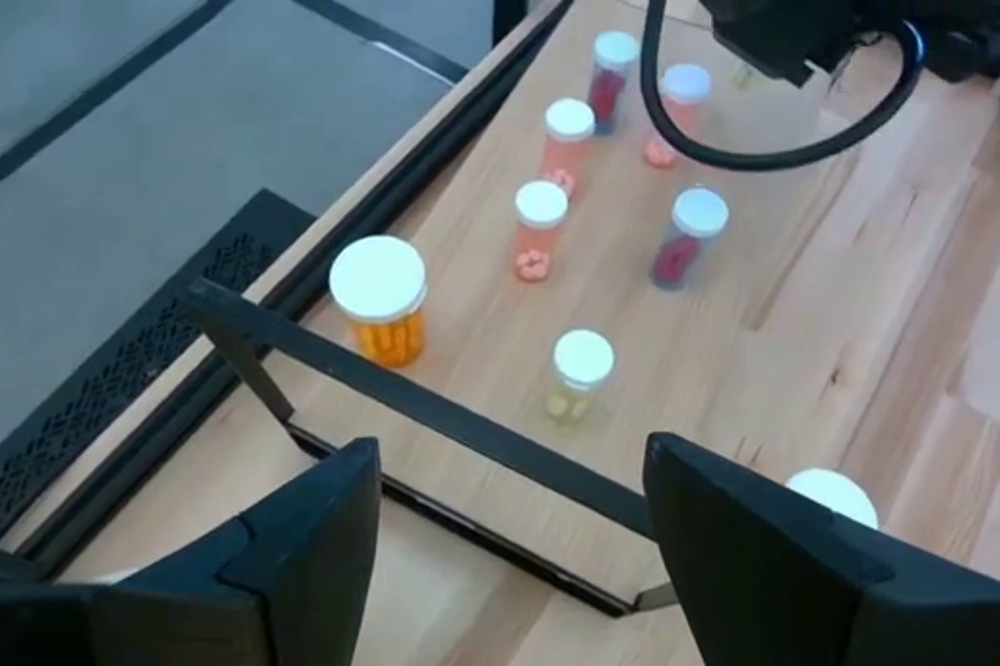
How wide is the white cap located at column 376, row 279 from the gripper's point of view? I'd estimate 4.5 centimetres.
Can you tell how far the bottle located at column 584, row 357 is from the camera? Its depth is about 28.3 centimetres.
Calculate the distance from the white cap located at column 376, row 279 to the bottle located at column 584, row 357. roughly 10.3 centimetres
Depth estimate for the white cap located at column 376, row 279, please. About 29.8 centimetres from the camera.
